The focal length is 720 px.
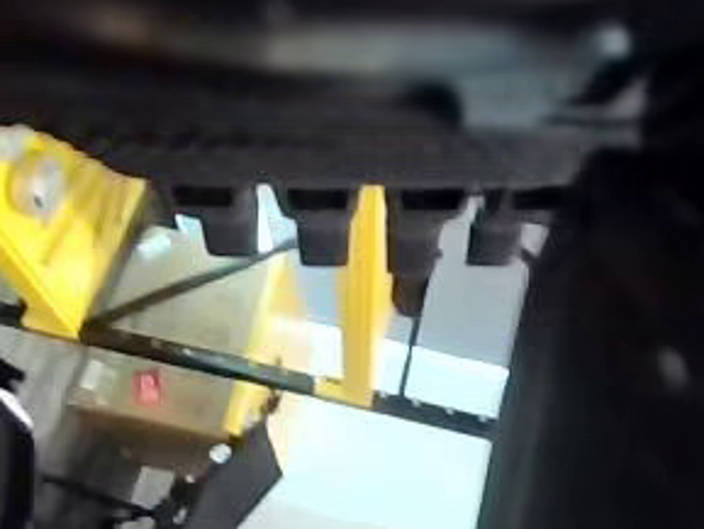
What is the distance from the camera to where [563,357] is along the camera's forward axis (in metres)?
0.056

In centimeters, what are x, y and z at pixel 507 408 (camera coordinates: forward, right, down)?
(6.3, 1.4, 1.3)

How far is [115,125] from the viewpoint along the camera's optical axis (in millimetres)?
64

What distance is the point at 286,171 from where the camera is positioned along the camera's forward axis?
76 mm

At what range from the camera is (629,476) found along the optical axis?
50 mm

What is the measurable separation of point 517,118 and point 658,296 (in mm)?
18

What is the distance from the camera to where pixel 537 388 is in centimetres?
5.8

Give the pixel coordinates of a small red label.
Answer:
[147, 391]

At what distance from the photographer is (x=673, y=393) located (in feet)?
0.157

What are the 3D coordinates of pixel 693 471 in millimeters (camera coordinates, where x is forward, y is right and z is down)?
(47, 23, 14)

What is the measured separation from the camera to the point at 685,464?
0.047m

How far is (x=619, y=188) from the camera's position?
52 mm

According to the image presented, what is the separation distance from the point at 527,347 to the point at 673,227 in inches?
0.66

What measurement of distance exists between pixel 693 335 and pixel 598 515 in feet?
0.050

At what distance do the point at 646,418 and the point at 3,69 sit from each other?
5.3 cm
